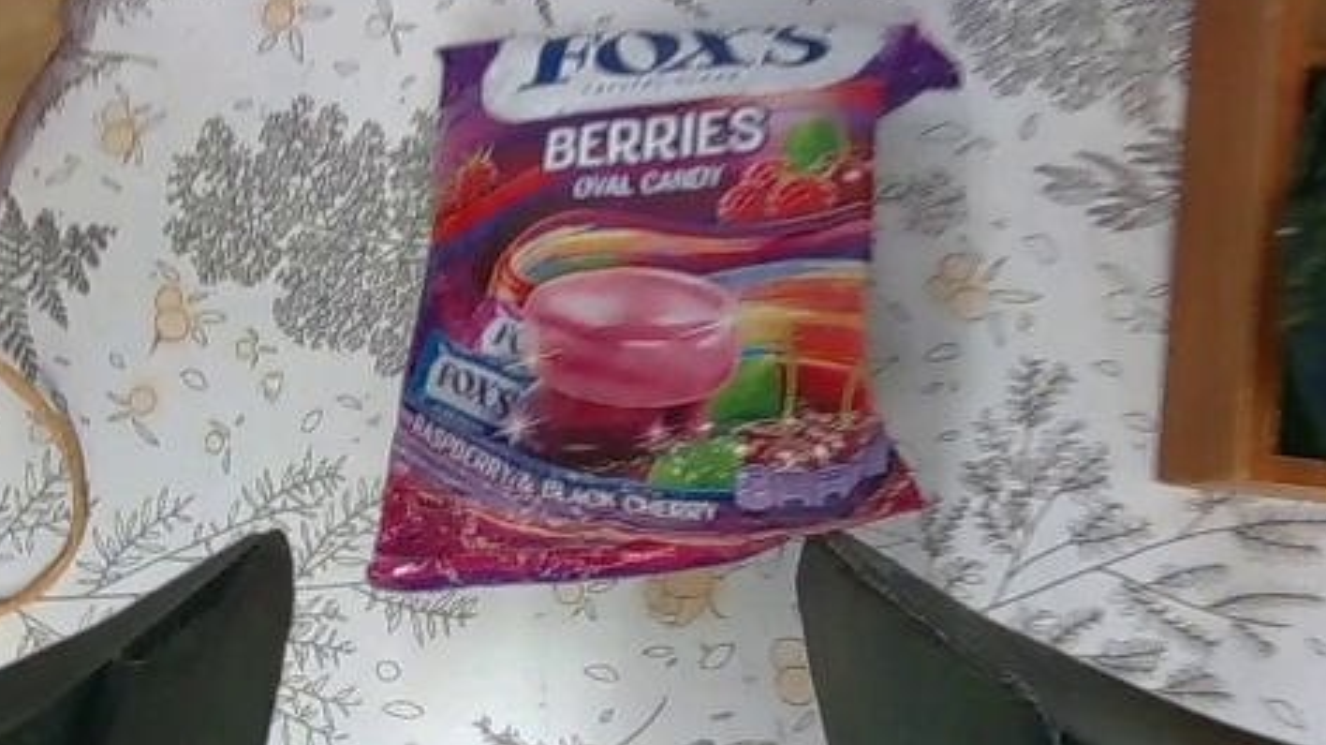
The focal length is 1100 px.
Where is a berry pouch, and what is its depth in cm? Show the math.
Position in the image: (636, 394)
Edges: (641, 571), (688, 31)
Apparent size = sqrt((688 - 641)^2 + (571 - 31)^2) = 542 px
True size ≈ 12.9 cm
Distance from the camera = focal length * true size / apparent size = 1100 * 12.9 / 542 = 26.2 cm
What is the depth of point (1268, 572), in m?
0.264
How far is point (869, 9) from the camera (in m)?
0.291
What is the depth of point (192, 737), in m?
0.109
